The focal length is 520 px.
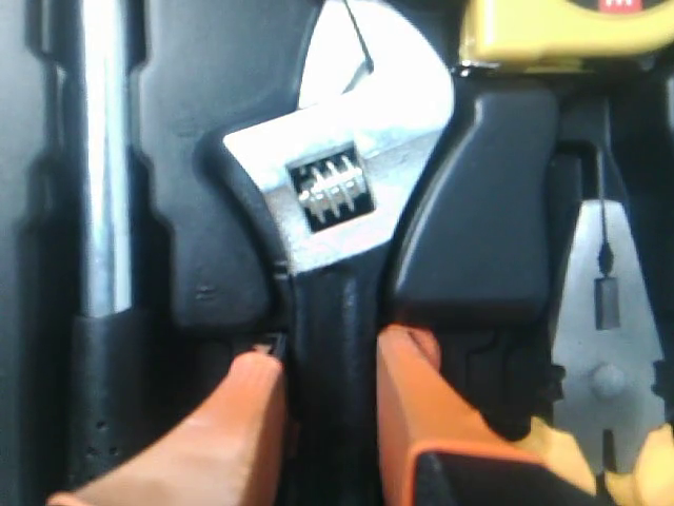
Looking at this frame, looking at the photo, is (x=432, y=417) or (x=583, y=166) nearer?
(x=432, y=417)

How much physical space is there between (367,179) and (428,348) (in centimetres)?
3.9

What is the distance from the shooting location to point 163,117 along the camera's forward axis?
0.11 m

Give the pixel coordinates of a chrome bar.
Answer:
(105, 158)

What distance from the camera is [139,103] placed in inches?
4.35

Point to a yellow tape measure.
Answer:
[569, 26]

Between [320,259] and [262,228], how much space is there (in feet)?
0.05

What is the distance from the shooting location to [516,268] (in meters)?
0.11

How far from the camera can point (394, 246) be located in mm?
114

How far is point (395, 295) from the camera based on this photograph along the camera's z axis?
112 millimetres

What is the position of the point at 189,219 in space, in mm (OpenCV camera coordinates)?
(-31, -3, 111)

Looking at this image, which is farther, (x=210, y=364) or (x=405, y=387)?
(x=210, y=364)

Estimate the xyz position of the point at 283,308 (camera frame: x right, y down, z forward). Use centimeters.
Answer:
(-1.1, 1.7, 11.4)

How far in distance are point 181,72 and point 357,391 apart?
77mm

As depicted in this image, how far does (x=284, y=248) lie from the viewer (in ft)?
0.37

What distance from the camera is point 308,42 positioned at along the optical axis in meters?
0.11

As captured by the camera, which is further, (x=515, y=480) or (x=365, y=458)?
(x=365, y=458)

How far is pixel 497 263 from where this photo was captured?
0.371ft

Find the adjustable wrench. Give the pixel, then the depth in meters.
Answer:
(332,185), 0.112 meters
